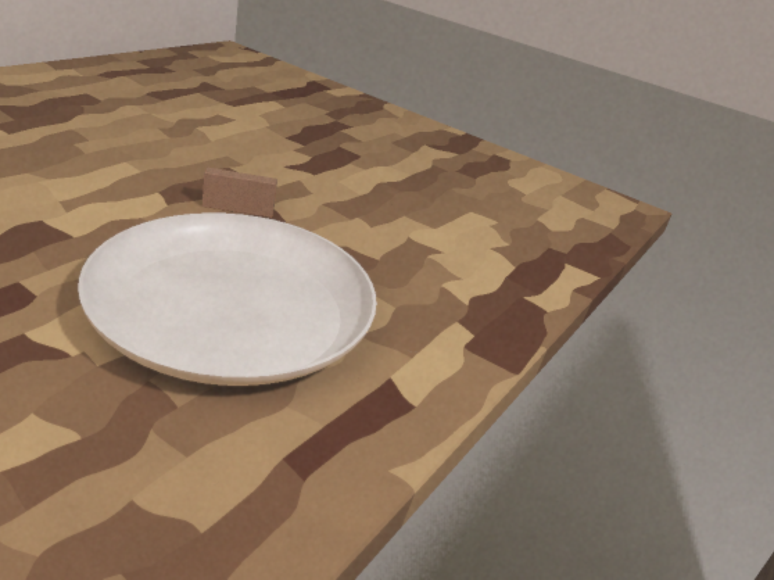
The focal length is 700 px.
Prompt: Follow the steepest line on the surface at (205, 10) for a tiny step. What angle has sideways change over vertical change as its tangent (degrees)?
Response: 0

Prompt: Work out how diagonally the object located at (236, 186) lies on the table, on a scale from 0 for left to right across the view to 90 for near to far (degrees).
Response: 1

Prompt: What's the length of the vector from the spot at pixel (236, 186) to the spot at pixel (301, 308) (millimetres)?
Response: 178

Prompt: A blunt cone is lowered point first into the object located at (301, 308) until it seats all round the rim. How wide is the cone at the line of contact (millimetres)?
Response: 221

